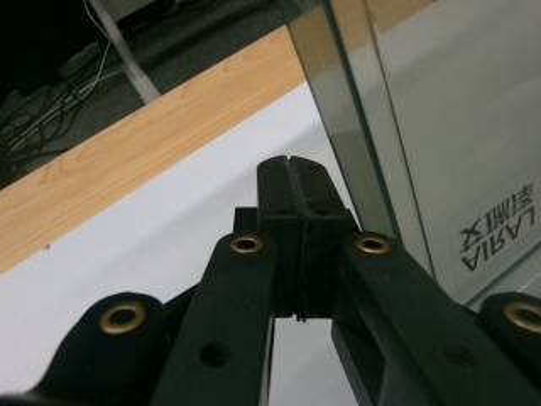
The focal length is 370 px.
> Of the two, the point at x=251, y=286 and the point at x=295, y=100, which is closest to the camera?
The point at x=251, y=286 is the nearer one.
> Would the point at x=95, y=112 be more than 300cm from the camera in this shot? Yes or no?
no
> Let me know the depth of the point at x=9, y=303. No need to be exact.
The point at x=9, y=303 sits about 18cm away.
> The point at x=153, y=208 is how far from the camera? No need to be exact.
Maybe 20cm.
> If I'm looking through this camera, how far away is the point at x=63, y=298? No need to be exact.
18cm from the camera.
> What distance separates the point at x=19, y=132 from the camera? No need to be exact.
The point at x=19, y=132 sits about 145cm away.
